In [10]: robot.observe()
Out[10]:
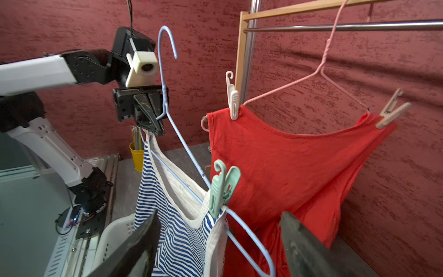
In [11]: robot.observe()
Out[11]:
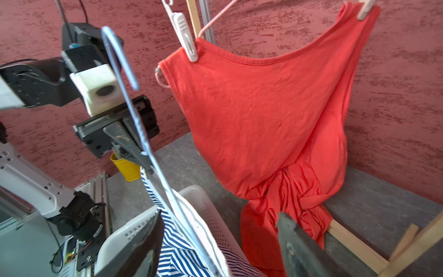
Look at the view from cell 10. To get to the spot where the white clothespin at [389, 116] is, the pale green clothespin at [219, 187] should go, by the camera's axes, 13.0 in right, 3.1 in up and 6.4 in forward.
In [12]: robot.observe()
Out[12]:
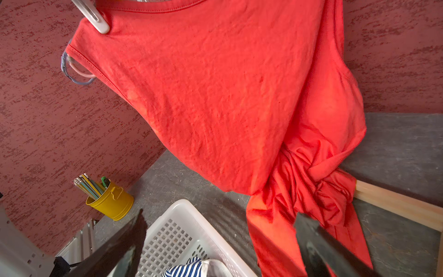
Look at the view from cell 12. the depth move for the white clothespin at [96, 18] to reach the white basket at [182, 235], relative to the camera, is farther
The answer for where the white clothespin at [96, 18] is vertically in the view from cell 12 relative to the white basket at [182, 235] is up.
